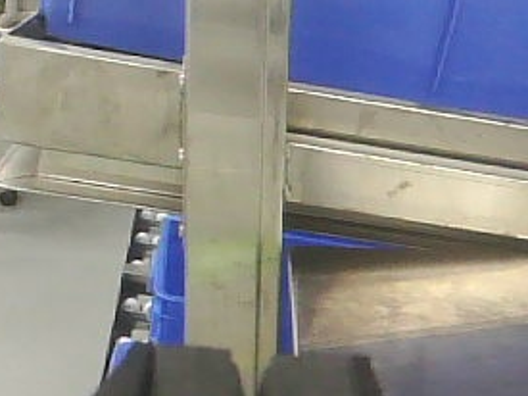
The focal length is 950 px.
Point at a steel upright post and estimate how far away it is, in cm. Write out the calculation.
Location: (239, 58)
Opposite edges: (183, 89), (284, 90)
Apparent size = sqrt((284 - 183)^2 + (90 - 89)^2) = 101 px
Actual size ≈ 6.5 cm
Distance = focal length * actual size / apparent size = 950 * 6.5 / 101 = 61.1 cm
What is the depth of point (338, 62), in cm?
76.2
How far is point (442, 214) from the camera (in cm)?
63.3
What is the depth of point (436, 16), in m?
0.749
